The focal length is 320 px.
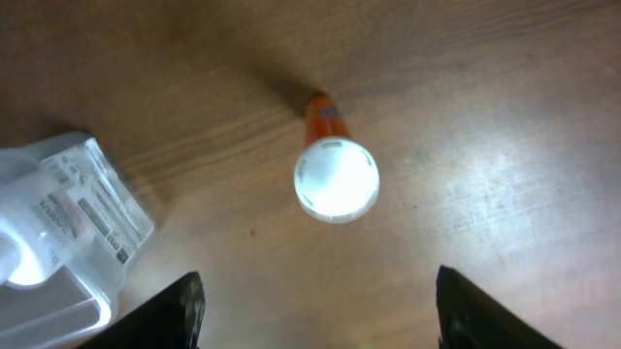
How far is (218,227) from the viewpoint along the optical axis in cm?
29.4

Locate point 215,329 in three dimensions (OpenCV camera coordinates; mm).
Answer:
(-101, 172, 345)

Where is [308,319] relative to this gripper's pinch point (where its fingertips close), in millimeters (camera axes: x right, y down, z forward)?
(1, 123, 244)

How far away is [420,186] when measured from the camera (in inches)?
10.90

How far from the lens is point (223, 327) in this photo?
0.344m

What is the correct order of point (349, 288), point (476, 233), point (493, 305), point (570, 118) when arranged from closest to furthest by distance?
point (493, 305)
point (570, 118)
point (476, 233)
point (349, 288)

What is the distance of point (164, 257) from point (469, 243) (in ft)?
0.971

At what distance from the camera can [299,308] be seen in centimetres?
33.2

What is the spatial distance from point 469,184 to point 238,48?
22.4 cm

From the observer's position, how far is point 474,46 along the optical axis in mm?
233

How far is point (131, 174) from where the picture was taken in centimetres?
27.3

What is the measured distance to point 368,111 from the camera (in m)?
0.252

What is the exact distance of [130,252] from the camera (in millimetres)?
242

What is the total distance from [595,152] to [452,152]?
0.122m

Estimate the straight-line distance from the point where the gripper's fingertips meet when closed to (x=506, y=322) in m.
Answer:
0.051

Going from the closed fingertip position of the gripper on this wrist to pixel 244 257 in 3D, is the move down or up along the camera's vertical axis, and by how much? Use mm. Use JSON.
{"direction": "down", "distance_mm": 47}

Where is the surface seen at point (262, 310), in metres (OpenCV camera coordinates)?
(-0.048, 0.146, 0.334)

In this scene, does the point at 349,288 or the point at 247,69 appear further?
the point at 349,288

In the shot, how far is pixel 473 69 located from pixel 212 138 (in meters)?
0.213

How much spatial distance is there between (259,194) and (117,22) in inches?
6.64

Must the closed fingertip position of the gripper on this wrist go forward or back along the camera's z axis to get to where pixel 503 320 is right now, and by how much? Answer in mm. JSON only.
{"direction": "back", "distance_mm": 30}

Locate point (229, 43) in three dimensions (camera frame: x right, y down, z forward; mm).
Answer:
(-58, -96, 232)

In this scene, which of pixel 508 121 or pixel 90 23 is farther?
pixel 508 121

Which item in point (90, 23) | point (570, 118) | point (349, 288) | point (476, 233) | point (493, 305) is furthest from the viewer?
point (349, 288)

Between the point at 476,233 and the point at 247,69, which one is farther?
the point at 476,233

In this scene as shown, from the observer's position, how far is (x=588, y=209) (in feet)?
0.937

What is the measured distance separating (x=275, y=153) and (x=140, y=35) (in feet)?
0.437
